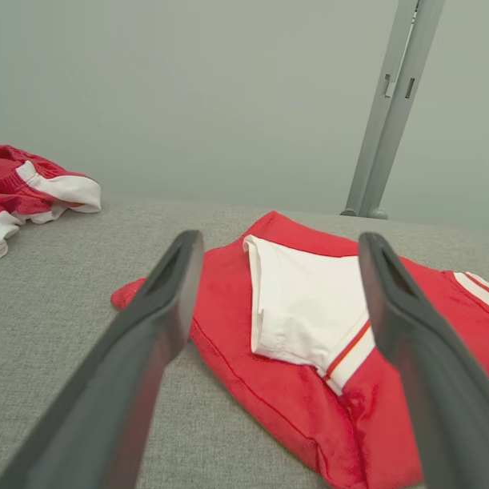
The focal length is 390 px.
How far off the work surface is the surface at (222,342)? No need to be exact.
18 mm
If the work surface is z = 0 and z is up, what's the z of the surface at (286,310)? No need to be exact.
32 mm
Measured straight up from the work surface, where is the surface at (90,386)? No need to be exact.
147 mm
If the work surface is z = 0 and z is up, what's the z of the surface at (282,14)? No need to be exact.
195 mm
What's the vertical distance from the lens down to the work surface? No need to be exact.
204 mm
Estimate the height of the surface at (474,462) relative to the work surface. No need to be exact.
152 mm
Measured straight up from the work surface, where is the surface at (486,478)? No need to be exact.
152 mm
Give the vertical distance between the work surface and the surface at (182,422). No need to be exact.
0 mm
